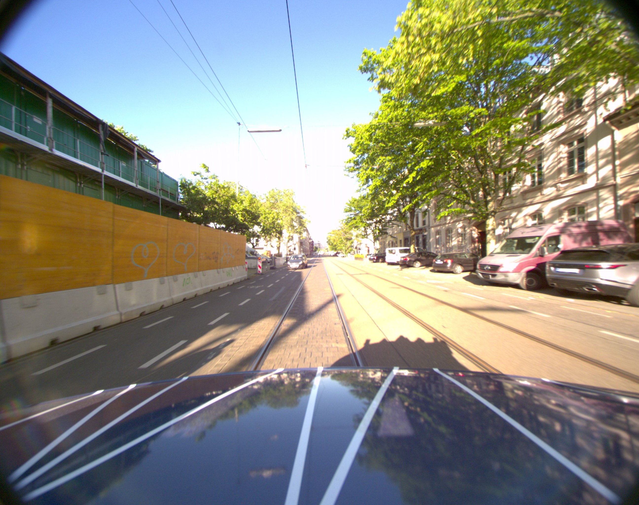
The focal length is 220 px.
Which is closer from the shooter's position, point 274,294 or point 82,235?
point 82,235

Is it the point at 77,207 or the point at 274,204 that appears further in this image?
the point at 274,204

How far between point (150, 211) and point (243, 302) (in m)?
14.4

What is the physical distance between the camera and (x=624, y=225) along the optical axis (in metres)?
10.3

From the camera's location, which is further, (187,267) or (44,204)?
(187,267)

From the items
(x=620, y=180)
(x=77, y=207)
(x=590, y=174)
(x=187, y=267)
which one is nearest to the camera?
(x=77, y=207)

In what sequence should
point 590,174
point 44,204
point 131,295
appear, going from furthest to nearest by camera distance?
point 590,174 > point 131,295 > point 44,204

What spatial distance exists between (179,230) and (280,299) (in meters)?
4.53

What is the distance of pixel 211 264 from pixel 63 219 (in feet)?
20.7

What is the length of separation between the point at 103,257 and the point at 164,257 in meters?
2.18

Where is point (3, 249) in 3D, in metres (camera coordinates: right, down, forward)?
(-5.19, -0.09, 3.67)

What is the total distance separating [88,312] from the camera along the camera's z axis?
4.97 meters

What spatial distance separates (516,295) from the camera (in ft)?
27.2

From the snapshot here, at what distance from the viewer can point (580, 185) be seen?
1206cm

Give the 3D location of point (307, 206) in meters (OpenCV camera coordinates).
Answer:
(-4.08, -15.08, 69.97)

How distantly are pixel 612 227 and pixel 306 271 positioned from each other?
18.1 meters

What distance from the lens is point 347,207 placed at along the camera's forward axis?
39090mm

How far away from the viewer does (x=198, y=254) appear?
9576mm

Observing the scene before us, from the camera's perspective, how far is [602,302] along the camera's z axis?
666cm

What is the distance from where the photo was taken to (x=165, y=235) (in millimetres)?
7568

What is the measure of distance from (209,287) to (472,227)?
22.2 metres

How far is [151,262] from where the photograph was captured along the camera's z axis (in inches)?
274

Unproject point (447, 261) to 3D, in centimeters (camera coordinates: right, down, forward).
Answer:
(827, 44, 1468)
